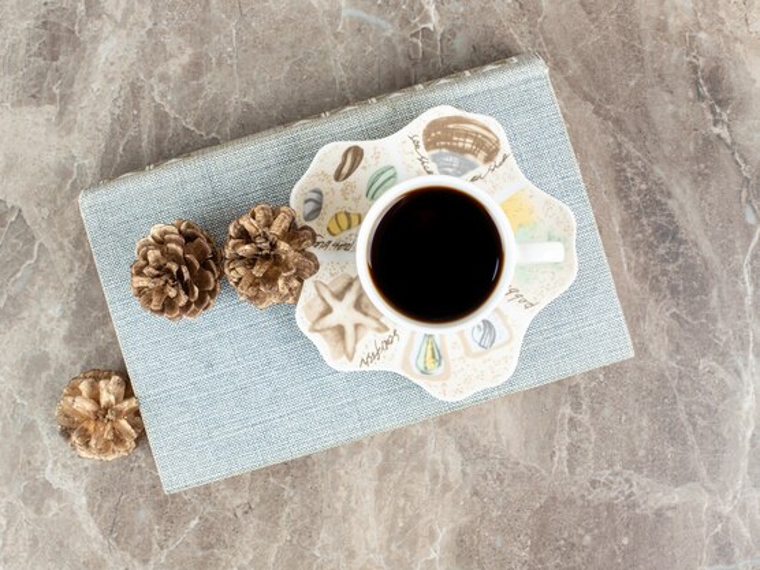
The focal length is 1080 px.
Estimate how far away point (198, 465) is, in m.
0.54
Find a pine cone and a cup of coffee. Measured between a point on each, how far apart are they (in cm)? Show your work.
Pine cone: at (268, 256), depth ≈ 48.1 cm
Cup of coffee: at (440, 254), depth ≈ 47.6 cm
Offset in the image plane ≈ 7.6 cm
Depth offset = 48.1 - 47.6 = 0.5 cm
Total distance = √(offset in the image plane² + depth offset²) = √(7.6² + 0.5²) = 7.6 cm
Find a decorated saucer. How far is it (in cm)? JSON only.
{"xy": [345, 213], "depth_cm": 49.4}
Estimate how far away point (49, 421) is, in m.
0.58
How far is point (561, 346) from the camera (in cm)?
53.0
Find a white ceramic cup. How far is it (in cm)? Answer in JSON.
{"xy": [503, 230], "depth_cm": 45.7}
